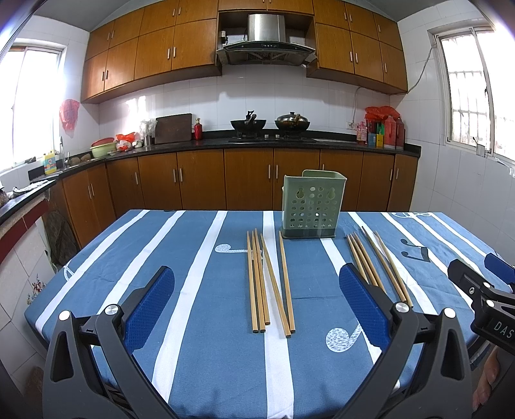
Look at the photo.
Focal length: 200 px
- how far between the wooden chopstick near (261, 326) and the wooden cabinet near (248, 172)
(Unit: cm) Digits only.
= 137.1
